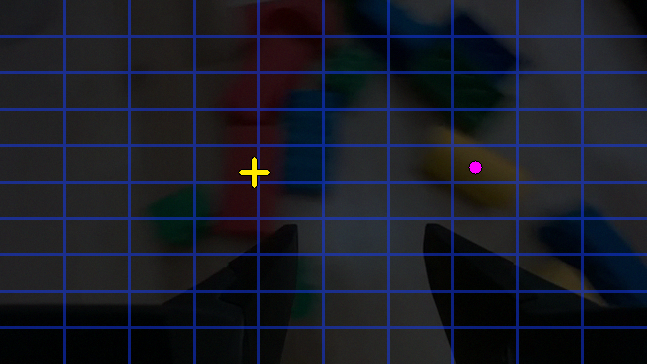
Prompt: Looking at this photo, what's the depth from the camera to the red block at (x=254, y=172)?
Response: 17.9cm

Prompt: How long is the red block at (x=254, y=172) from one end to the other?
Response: 6.1cm

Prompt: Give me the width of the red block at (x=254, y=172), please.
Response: 2.9cm

